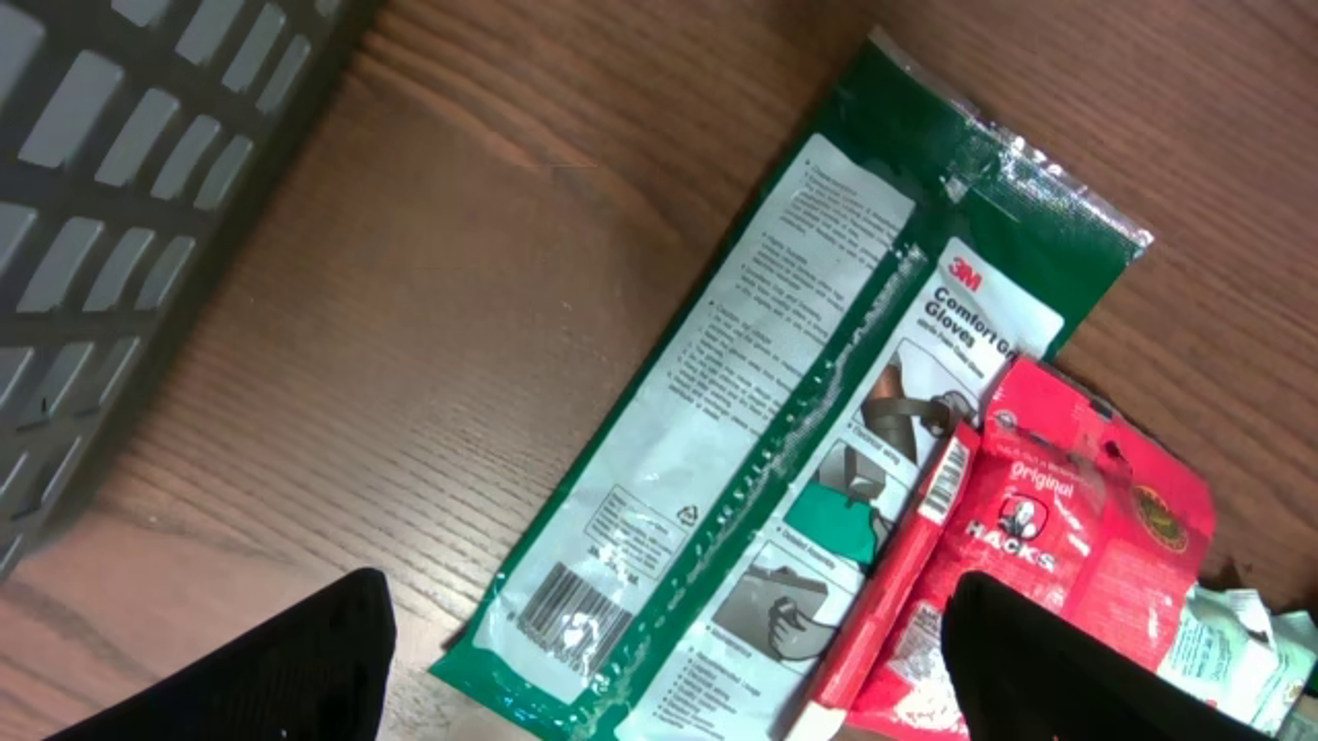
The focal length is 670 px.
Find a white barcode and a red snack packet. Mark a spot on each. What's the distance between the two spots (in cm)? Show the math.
White barcode: pixel (573, 620), depth ≈ 25.9 cm
Red snack packet: pixel (1082, 515), depth ≈ 24.8 cm
Offset across the image ≈ 19.6 cm
Depth offset = 25.9 − 24.8 = 1.1 cm
Distance = √(offset across the image² + depth offset²) = √(19.6² + 1.1²) = 19.6 cm
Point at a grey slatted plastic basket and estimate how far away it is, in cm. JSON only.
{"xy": [161, 91], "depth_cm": 16.0}
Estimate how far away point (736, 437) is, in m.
0.258
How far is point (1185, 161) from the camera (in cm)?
28.8
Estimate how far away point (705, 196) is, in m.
0.273
